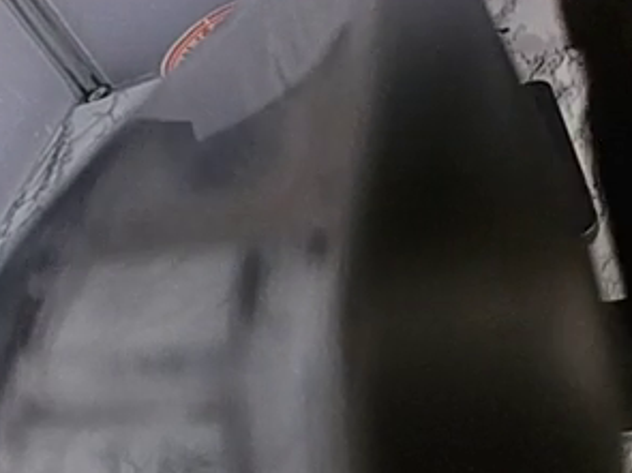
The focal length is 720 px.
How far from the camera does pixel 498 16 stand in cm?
54.1

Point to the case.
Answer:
[138, 422]

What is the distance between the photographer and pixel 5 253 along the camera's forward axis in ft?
2.199

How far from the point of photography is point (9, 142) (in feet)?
2.598

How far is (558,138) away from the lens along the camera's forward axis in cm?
41.1

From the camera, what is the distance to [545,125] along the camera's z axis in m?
0.425

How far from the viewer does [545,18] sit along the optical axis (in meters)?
0.511

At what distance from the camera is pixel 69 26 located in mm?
855

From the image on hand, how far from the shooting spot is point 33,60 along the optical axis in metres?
0.836
